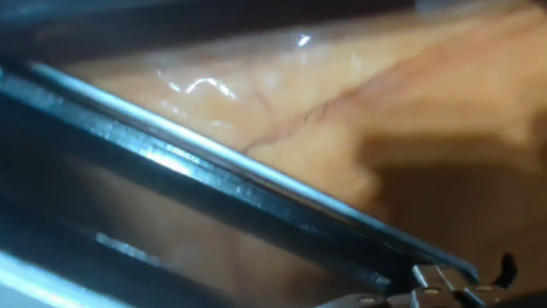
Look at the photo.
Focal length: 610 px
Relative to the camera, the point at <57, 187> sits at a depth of 438 millimetres.
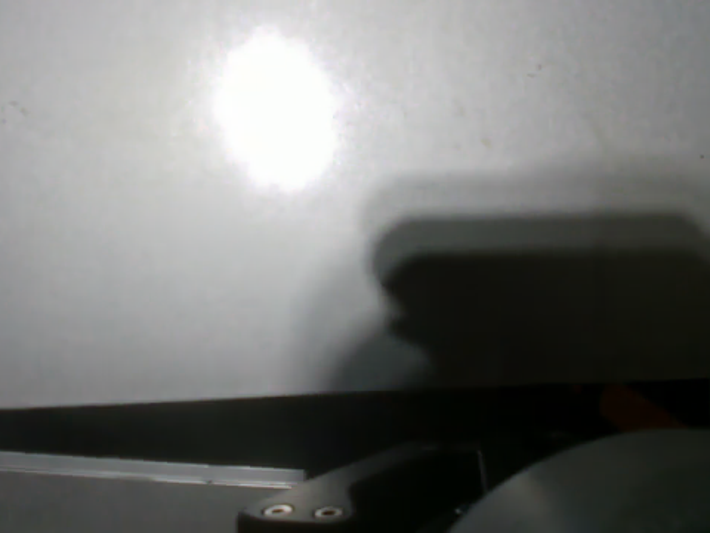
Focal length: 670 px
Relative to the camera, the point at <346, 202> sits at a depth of 192 millimetres.
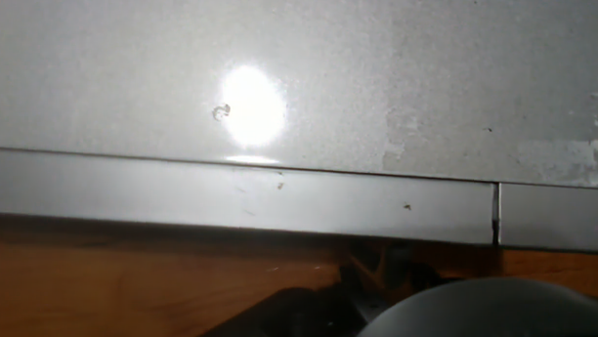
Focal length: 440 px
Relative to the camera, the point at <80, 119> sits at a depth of 162 millimetres.
